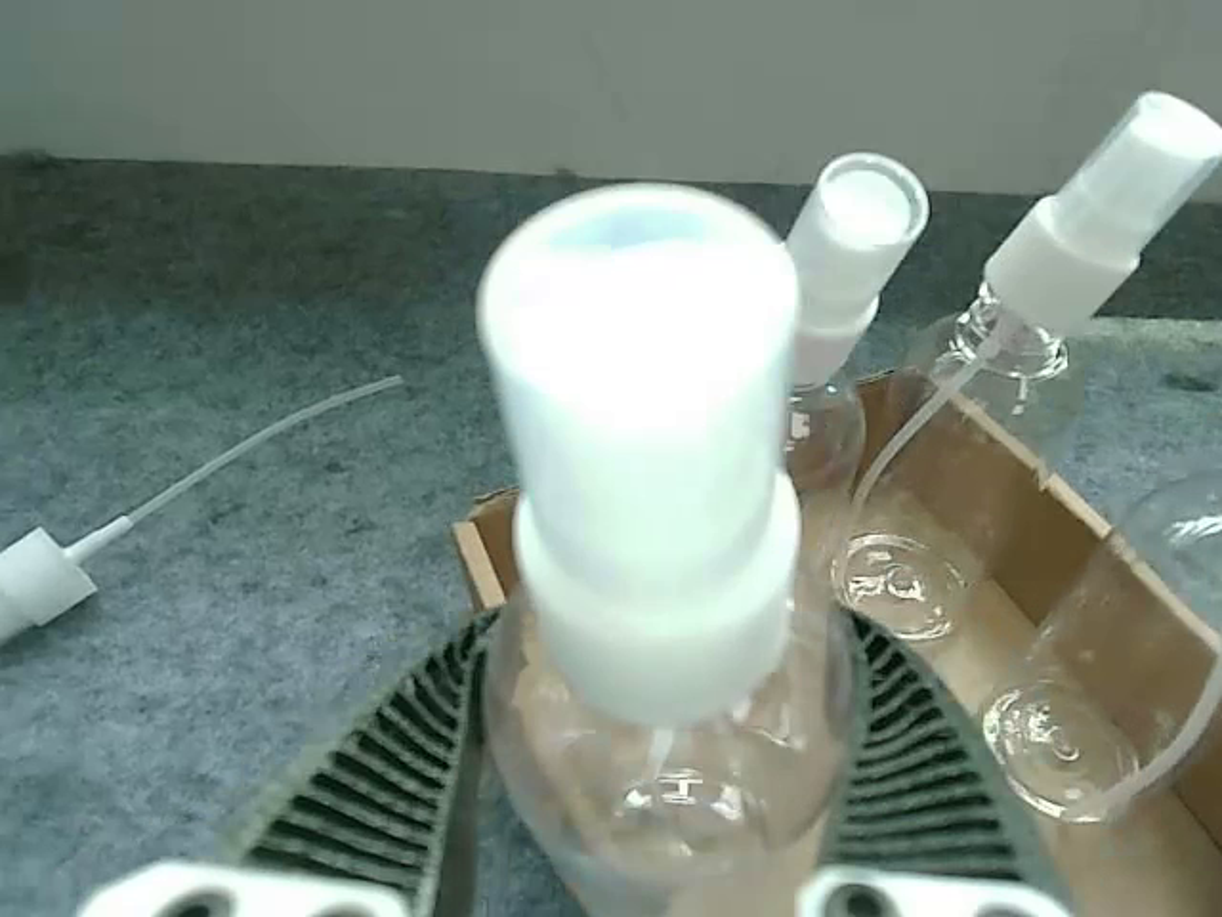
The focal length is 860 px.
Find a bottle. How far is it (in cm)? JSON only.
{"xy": [990, 373], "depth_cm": 18.6}
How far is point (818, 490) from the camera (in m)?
0.188
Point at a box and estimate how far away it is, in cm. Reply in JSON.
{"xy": [1148, 864], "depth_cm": 20.8}
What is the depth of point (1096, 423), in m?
0.311
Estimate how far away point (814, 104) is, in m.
0.383
